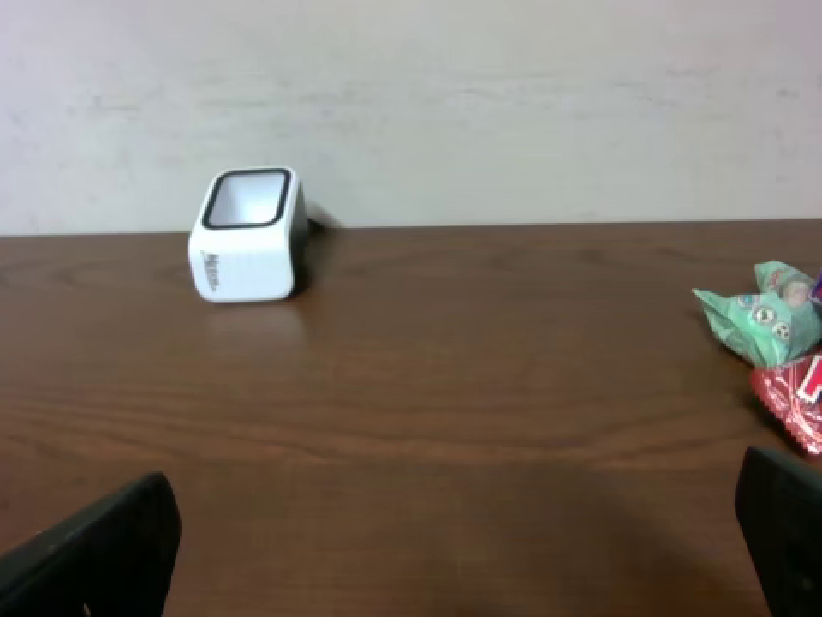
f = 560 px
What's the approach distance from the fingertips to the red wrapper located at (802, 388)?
Approx. 7.6 inches.
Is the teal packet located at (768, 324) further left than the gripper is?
Nope.
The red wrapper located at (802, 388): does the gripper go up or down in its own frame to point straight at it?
Down.
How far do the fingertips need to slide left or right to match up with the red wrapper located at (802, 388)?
Right: 7.9 inches.
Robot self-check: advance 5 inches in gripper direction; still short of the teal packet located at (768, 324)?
Yep.
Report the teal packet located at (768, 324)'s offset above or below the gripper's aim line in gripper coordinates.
Down: 3.6 inches.
